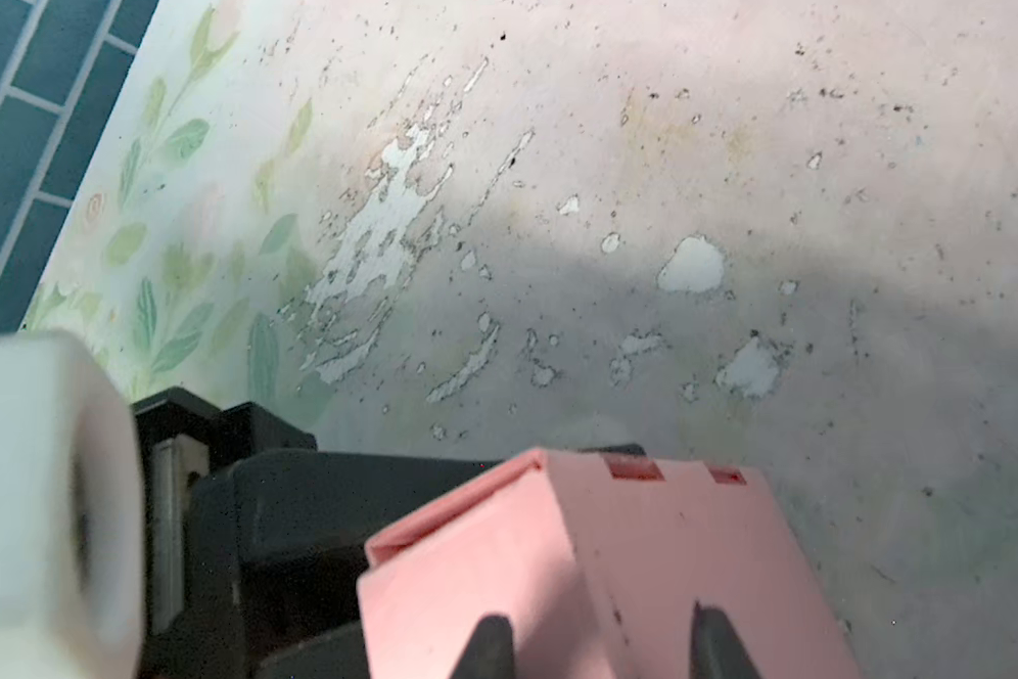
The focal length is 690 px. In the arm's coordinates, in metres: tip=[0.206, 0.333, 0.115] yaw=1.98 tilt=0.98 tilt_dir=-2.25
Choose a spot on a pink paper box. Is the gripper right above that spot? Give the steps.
Pink paper box: pixel (580, 543)
Where the gripper would land: (815, 596)
Error right in the picture ≈ -0.001 m
Error up in the picture ≈ 0.012 m
Picture right, in the arm's axes = (cos(yaw), sin(yaw)) = (cos(1.98), sin(1.98)) = (-0.398, 0.917)
Picture up, in the arm's axes = (-sin(yaw), cos(yaw)) = (-0.917, -0.398)
Move = error right × picture right + error up × picture up = -0.001 × (-0.398, 0.917) + 0.012 × (-0.917, -0.398) = (-0.011, -0.006) m
Target = tip + move = (0.206, 0.333) + (-0.011, -0.006) = (0.195, 0.327) m
Length of the move = √((-0.011)² + (-0.006)²) = 0.013 m
Lined up (within 0.02 m)? 0.013 < 0.02, so yes
